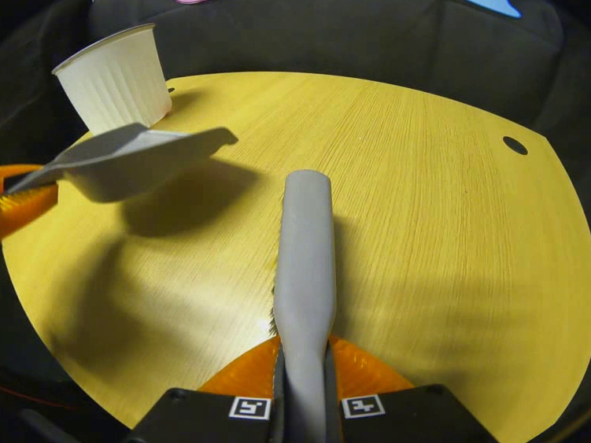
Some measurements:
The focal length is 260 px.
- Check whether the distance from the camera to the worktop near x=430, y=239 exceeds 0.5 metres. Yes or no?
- No
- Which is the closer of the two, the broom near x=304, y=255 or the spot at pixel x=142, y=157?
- The broom near x=304, y=255
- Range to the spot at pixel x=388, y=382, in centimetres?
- 8.1 centimetres
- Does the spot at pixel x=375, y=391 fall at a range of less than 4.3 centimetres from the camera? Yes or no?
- No
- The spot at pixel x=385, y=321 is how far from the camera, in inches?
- 6.9 inches
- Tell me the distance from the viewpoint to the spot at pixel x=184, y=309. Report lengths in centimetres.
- 19.2 centimetres
